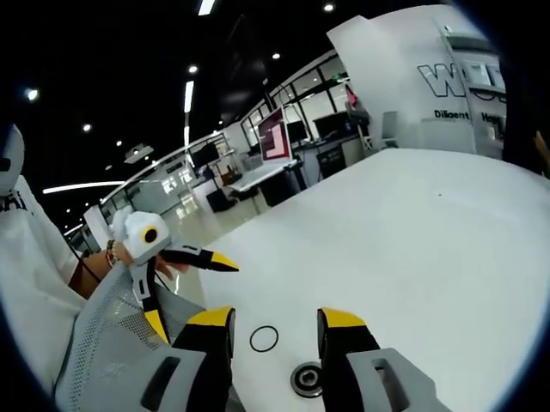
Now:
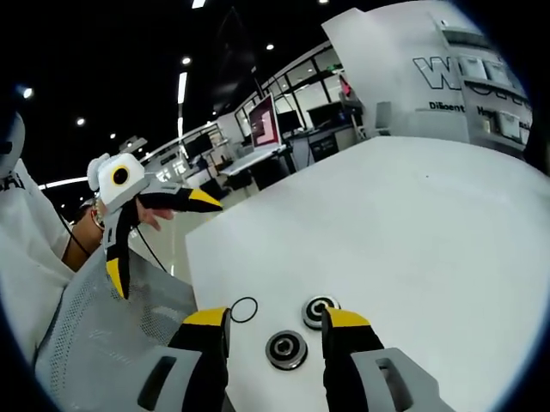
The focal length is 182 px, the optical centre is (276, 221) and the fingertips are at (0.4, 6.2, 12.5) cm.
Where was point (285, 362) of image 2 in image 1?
[310, 392]
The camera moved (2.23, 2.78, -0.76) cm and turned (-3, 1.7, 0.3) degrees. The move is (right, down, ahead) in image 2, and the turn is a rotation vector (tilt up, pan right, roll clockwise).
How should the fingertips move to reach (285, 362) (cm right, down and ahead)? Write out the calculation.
In image 1: (310, 392)
Lens distortion: too large to triangulate
Depth by eye ≈ 13.5 cm
Right of the camera ≈ 0.9 cm
Down from the camera ≈ 13.5 cm
Offset = (right, down, depth) - fingertips = (0.9, 13.5, 13.5) - (0.4, 6.2, 12.5) = (0.5, 7.3, 1.0) cm
Between the fingers? no
